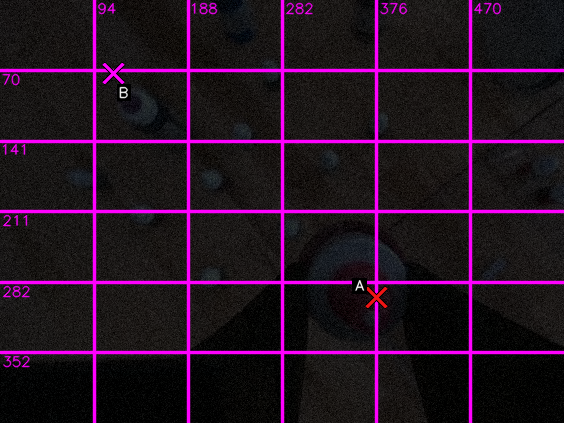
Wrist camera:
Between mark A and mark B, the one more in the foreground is mark A.
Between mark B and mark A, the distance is 17.2 inches.
